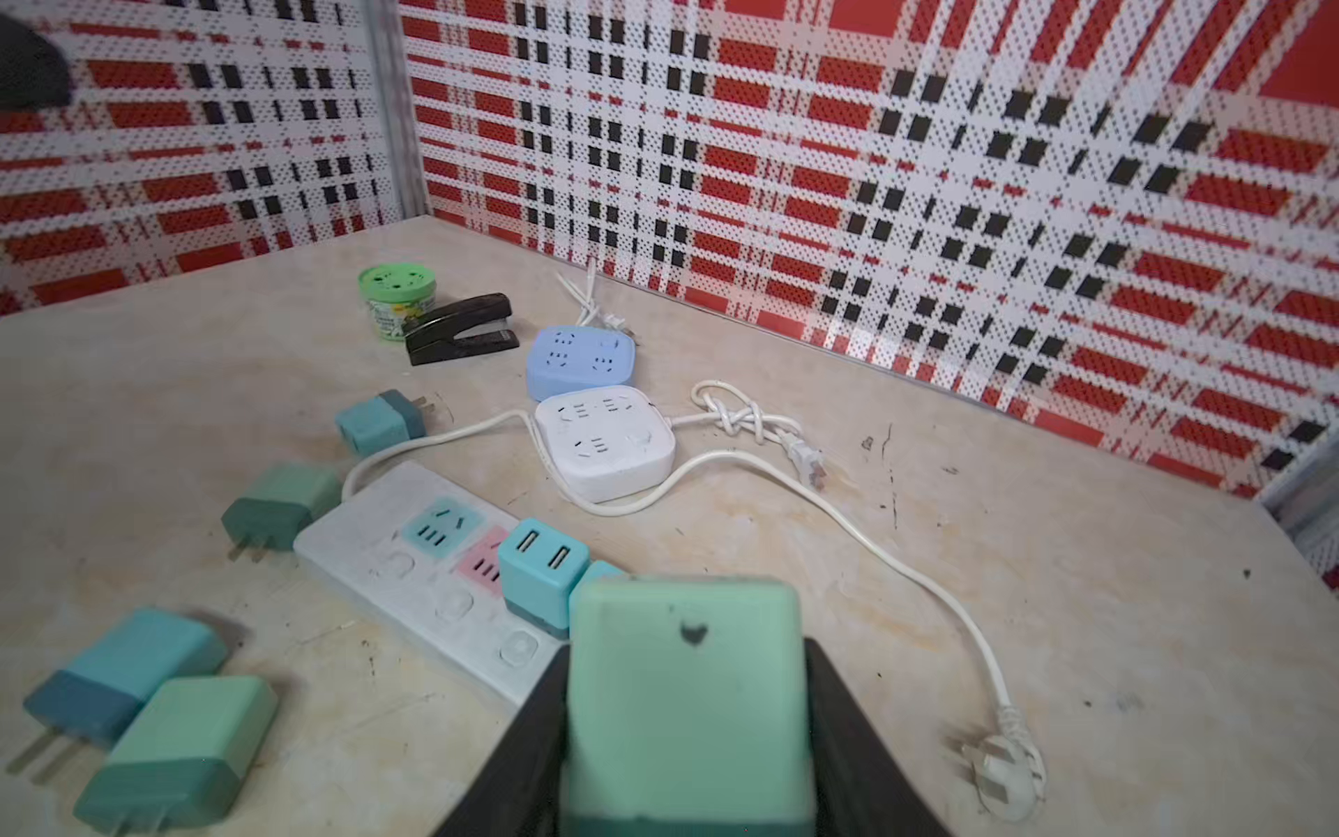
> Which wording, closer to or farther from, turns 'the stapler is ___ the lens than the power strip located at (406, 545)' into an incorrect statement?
closer to
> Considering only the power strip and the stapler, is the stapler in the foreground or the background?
the background
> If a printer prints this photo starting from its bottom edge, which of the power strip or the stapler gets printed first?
the power strip
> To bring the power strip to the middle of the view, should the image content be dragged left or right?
right
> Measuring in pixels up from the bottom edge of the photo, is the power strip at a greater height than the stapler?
no
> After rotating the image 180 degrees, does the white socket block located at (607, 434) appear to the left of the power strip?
yes
